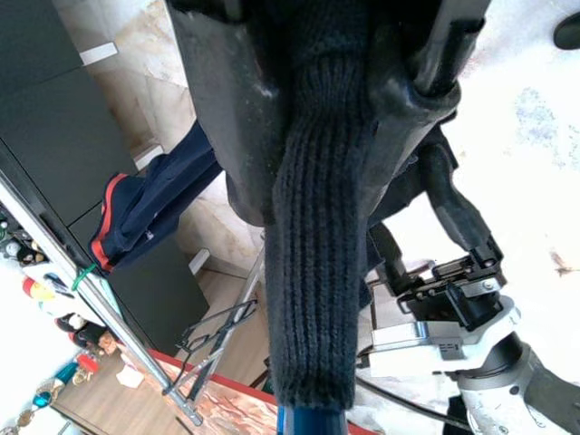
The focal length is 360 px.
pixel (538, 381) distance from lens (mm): 226
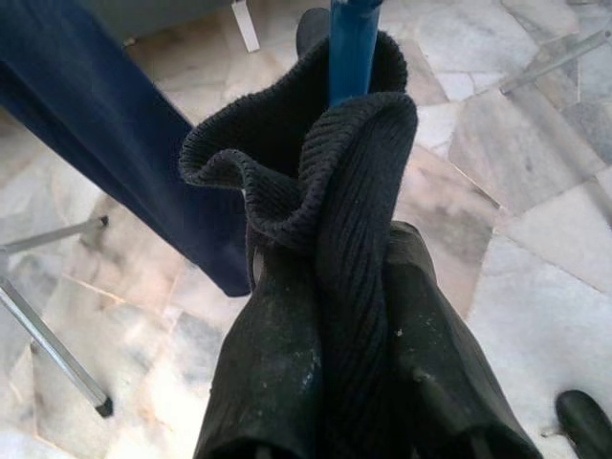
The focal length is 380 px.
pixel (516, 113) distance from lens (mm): 882
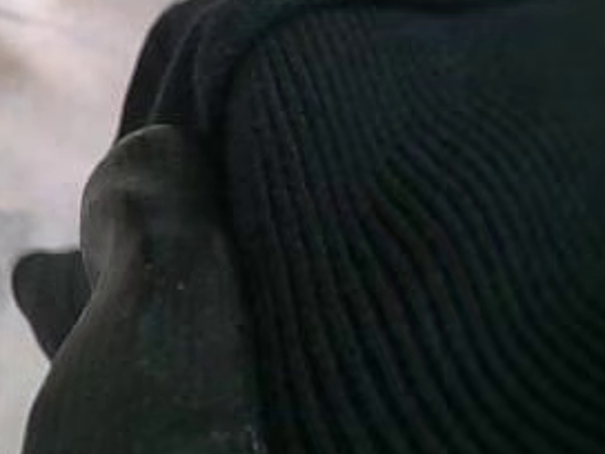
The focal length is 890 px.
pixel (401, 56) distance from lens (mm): 80
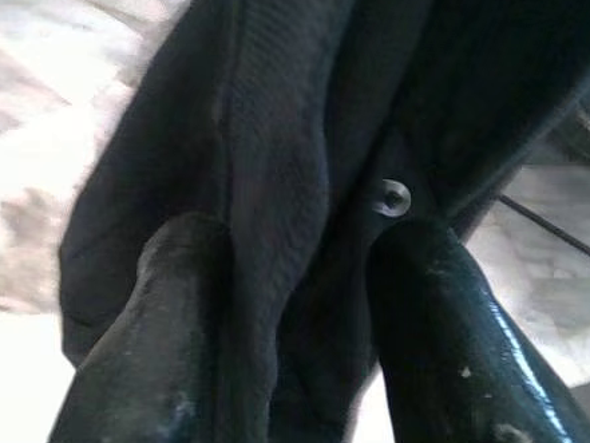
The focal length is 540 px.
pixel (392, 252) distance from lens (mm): 87
